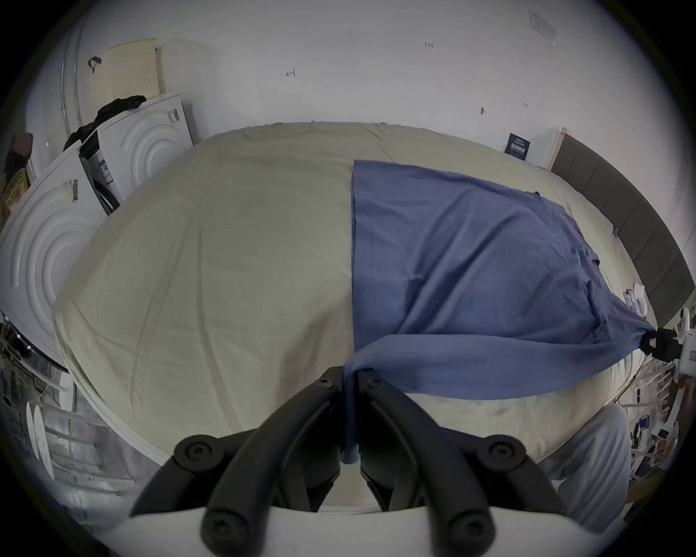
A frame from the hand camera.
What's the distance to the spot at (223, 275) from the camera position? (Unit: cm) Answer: 21.4 centimeters
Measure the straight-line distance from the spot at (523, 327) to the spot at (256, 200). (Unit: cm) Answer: 41.7 centimeters
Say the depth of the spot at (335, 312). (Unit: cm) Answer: 19.0 centimeters
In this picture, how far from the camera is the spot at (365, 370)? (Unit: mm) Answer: 108 millimeters
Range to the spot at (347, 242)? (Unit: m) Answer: 0.246 meters
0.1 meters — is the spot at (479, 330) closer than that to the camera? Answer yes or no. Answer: No
